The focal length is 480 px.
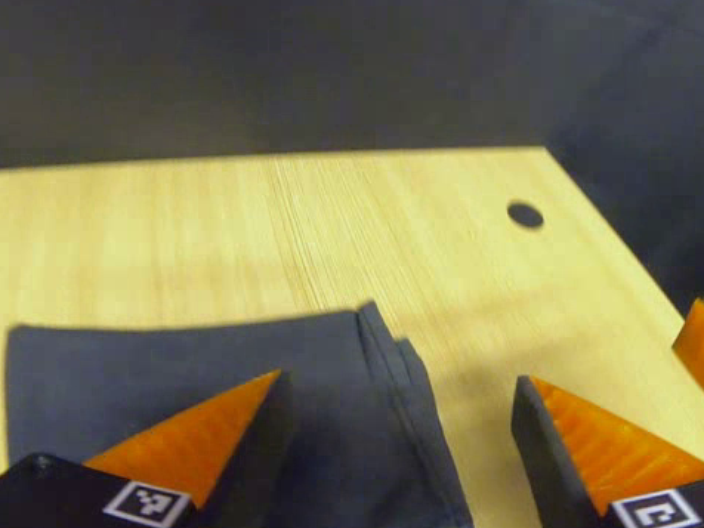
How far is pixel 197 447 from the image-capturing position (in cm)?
10.8

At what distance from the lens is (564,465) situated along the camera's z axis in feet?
0.311

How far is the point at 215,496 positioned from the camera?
0.087 meters

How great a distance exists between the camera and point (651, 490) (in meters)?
0.075

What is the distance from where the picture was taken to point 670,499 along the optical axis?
0.212 ft

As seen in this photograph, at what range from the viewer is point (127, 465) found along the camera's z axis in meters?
0.093
